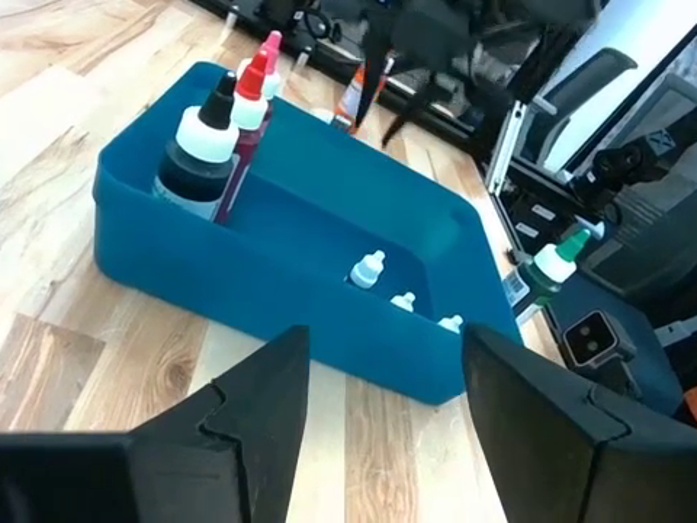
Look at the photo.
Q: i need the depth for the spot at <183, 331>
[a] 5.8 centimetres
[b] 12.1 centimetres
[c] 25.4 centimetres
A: [c]
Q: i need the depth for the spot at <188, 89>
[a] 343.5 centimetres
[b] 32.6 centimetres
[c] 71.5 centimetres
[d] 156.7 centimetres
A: [b]
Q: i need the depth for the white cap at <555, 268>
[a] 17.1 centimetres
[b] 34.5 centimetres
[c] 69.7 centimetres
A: [b]
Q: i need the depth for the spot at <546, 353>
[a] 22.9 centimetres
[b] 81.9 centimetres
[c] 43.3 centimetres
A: [c]
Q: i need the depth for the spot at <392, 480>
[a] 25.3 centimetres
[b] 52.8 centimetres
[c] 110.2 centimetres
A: [a]
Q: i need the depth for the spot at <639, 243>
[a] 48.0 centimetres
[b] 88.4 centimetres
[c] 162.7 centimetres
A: [c]
